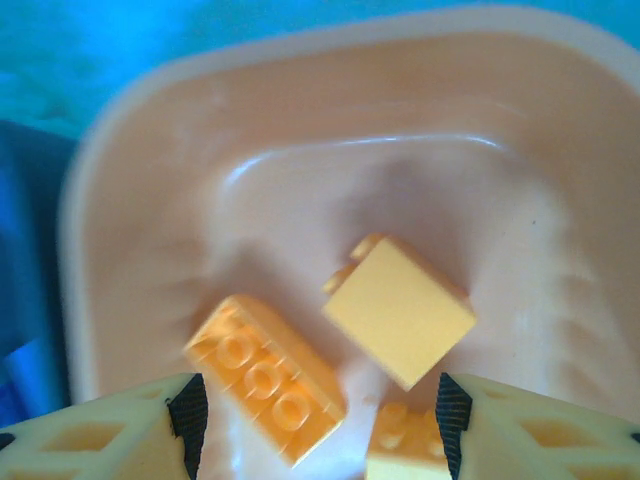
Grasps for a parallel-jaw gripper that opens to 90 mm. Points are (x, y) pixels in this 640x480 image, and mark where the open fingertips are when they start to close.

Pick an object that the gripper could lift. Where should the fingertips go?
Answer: [[351, 343], [449, 237]]

